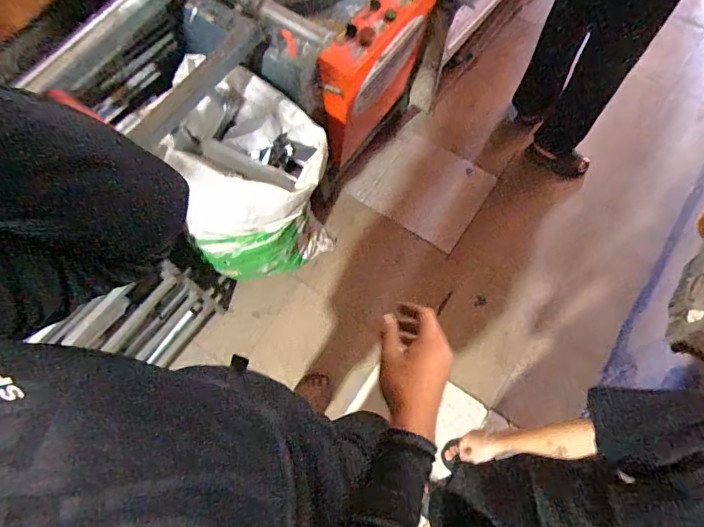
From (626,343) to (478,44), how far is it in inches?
63.28

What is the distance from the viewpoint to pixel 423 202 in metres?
1.951

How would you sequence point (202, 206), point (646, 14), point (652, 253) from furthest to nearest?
point (652, 253), point (646, 14), point (202, 206)

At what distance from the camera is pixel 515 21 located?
2365 mm

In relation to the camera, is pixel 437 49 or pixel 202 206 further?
pixel 437 49

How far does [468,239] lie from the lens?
6.106ft

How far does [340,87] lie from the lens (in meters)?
1.240

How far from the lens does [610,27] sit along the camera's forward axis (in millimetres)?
1552

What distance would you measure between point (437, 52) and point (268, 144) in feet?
3.122

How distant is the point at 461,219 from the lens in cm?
190.9

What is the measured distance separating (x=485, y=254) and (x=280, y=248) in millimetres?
847

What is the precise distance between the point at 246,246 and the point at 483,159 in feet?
3.920

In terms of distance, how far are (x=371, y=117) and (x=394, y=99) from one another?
117 mm

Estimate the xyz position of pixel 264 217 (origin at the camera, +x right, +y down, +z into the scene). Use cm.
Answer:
(-24.3, -12.9, 122.8)

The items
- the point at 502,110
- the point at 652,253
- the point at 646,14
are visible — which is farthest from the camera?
the point at 502,110

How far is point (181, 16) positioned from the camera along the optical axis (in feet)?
4.258

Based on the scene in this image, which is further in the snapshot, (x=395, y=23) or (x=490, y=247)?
(x=490, y=247)

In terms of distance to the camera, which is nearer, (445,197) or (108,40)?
(108,40)

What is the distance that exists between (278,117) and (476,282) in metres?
0.995

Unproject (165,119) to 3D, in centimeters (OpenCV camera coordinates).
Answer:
(-46.5, -36.0, 110.2)

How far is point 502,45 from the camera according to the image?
234.5 centimetres

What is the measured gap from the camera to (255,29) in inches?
44.36

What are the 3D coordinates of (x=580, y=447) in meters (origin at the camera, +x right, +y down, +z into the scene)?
(0.327, 0.264, 0.631)
